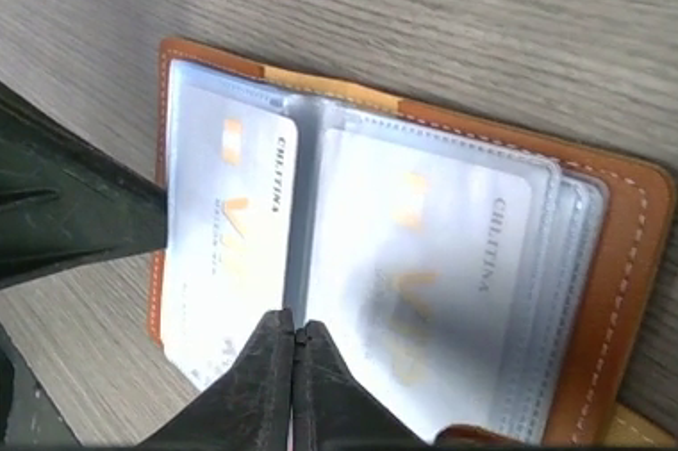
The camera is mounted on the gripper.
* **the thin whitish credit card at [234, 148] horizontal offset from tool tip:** left by 0.016 m
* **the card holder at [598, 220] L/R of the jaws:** right
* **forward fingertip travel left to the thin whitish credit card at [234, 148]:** 0.054 m
